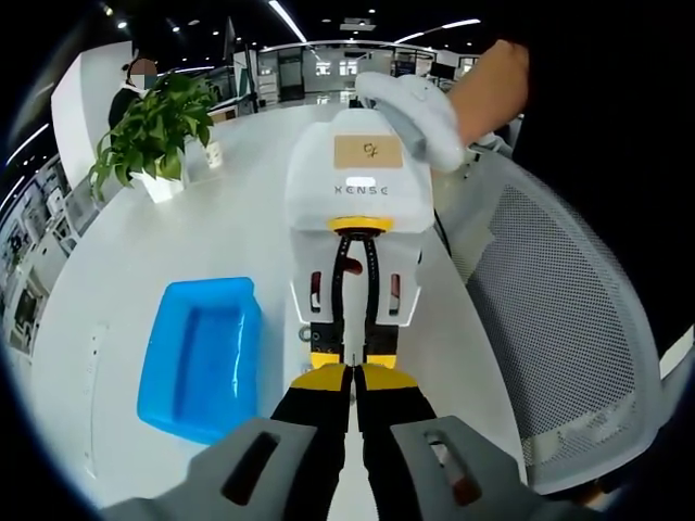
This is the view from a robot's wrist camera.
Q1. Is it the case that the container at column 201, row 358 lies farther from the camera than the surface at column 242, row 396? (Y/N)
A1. Y

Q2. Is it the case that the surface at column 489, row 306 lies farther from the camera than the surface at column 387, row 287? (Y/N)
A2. Y

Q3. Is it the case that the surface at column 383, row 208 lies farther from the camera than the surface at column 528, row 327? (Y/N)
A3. N

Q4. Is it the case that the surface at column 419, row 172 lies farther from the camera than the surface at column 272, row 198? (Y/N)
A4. N

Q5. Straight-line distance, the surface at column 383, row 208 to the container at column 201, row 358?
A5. 25.3 cm

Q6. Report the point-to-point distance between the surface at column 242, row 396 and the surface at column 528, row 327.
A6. 30.1 cm

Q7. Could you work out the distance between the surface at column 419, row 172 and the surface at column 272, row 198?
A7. 39.8 cm

